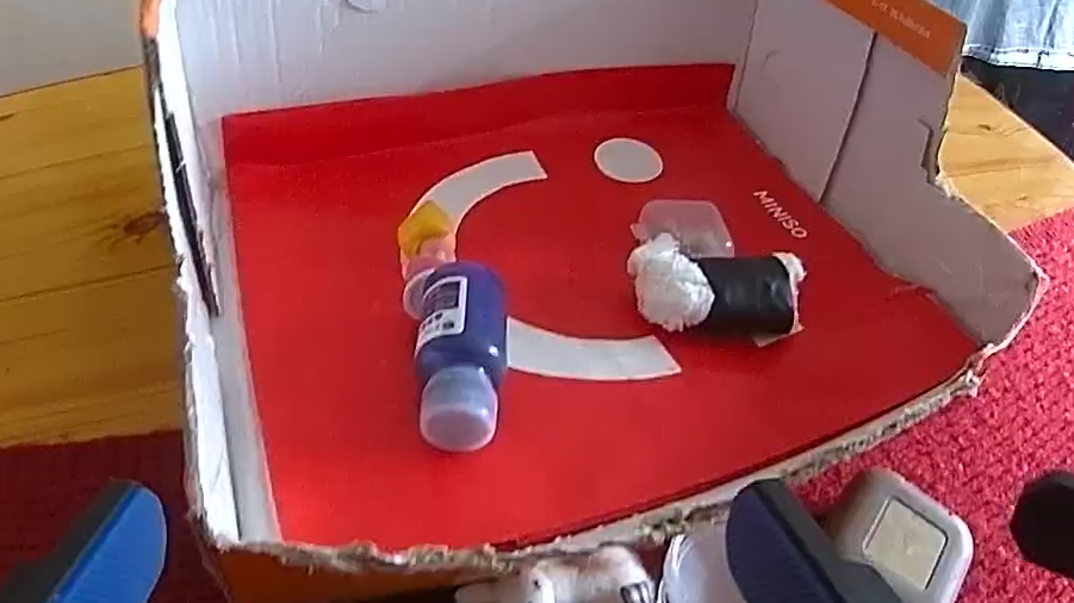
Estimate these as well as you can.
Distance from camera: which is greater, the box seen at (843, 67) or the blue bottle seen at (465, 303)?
box

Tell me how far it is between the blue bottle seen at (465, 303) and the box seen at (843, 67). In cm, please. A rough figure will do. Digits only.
21

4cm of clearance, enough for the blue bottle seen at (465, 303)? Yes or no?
yes

